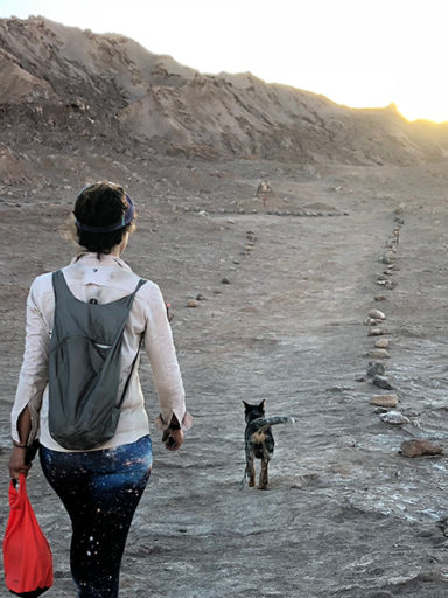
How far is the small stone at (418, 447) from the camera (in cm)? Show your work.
Edge pixels: (398, 448), (443, 448)
True span ~ 28.5 cm
Span in the image = 443 - 398 = 45 px
Focal length ~ 820 px
Distance from the camera = focal length * true span / span in the image = 820 * 28.5 / 45 = 519.3 cm
